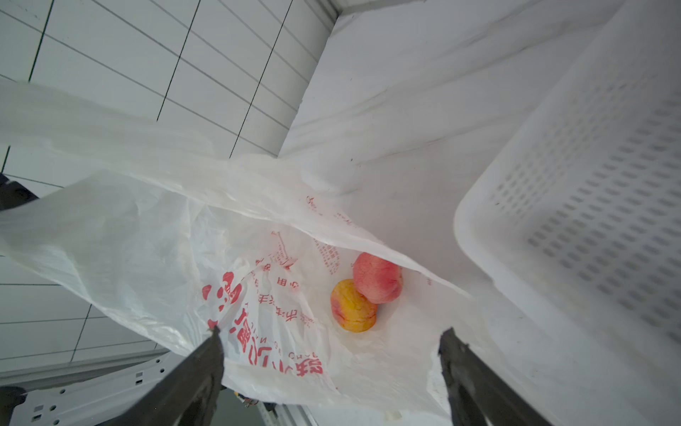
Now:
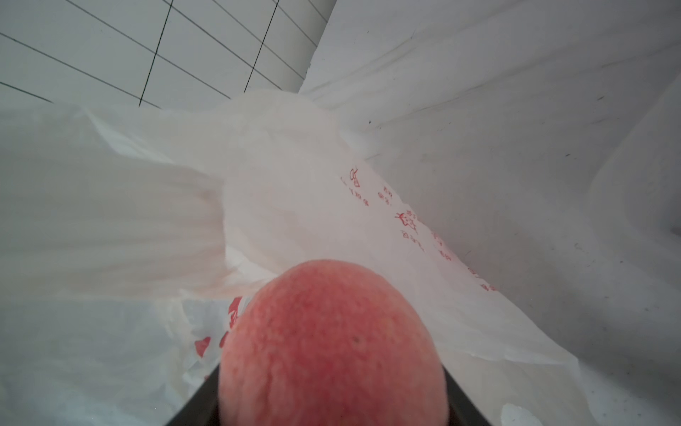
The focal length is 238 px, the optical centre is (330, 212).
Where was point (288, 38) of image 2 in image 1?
[282, 77]
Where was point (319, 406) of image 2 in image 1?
moved
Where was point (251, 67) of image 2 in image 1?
[249, 103]
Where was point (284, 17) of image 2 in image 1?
[279, 59]
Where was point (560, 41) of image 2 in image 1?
[492, 113]
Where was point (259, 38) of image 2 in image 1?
[256, 79]
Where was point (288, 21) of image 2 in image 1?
[282, 63]
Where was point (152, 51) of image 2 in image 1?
[162, 96]
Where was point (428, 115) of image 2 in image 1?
[397, 159]
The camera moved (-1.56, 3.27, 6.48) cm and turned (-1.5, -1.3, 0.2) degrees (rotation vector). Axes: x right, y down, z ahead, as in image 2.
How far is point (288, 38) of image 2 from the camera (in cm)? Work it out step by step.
In image 1: (282, 77)
Lens distortion: small, but non-square pixels can throw off triangulation
Depth ≈ 56.3 cm
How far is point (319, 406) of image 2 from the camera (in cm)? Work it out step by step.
In image 1: it moved, so can't triangulate
Depth ≈ 5.2 cm
